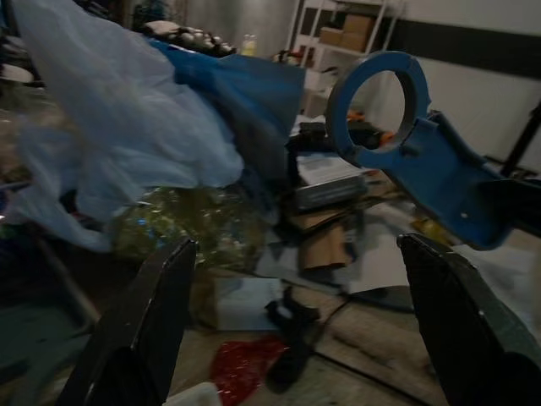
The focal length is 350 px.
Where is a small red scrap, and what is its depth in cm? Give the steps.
Location: (241, 370)
Endpoints: (218, 349), (262, 380)
Apparent span = sqrt((262 - 218)^2 + (380 - 349)^2) = 54 px
Real span: about 3.4 cm
Distance from the camera = focal length * real span / apparent span = 350 * 3.4 / 54 = 22.0 cm
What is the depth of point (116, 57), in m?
0.225
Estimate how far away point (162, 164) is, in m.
0.236
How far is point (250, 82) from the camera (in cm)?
27.0
